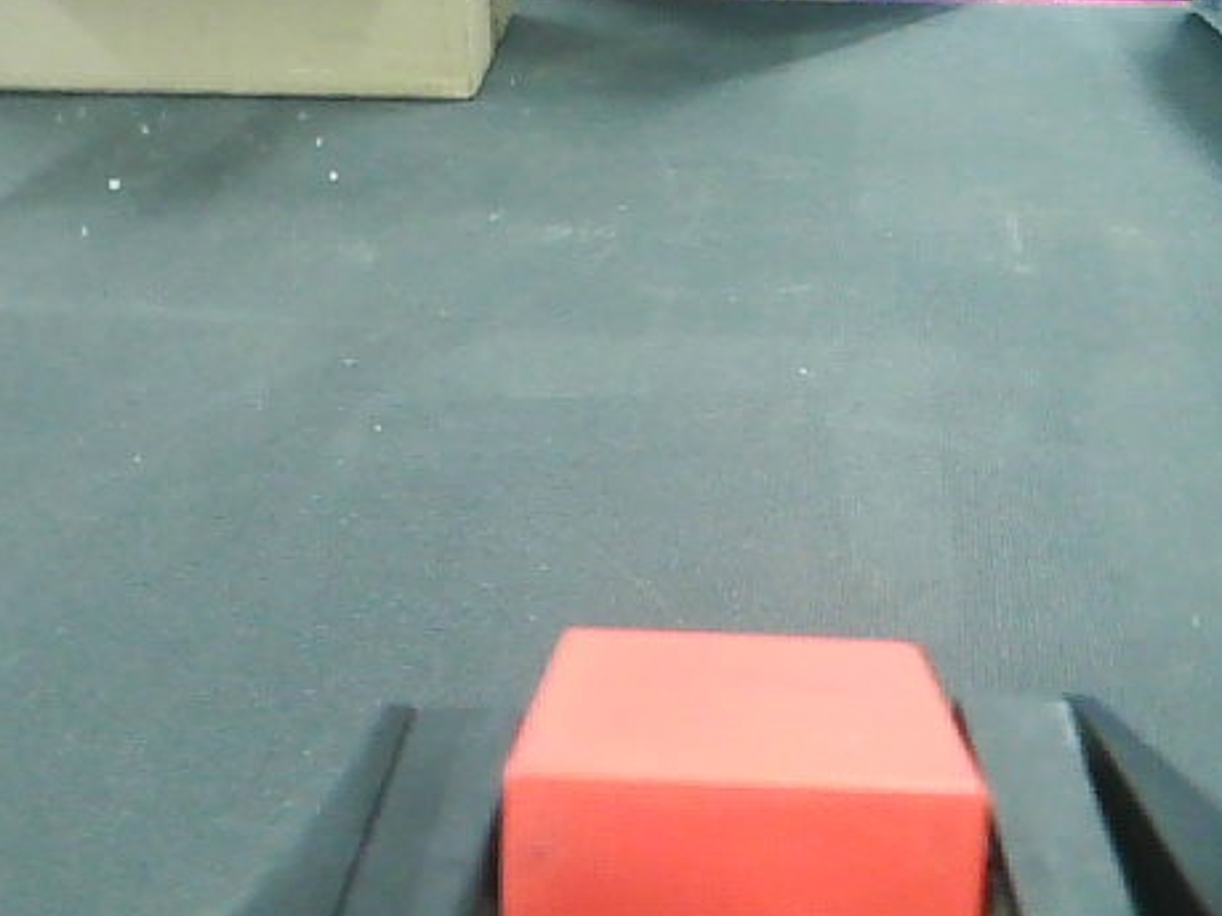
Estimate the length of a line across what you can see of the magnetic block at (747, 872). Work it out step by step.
True span ≈ 3.2 cm
Endpoints: (501, 872), (989, 872)
Span in pixels = 989 − 501 = 488 px
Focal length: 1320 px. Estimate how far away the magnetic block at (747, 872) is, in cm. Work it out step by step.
Distance from the camera = focal length × true span ÷ span in pixels = 1320 × 3.2 ÷ 488 = 8.7 cm
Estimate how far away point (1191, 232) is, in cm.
80.0
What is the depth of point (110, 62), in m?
1.006
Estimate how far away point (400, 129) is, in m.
0.962
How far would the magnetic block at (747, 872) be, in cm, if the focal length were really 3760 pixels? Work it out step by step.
Distance from the camera = focal length × true span ÷ span in pixels = 3760 × 3.2 ÷ 488 = 24.7 cm
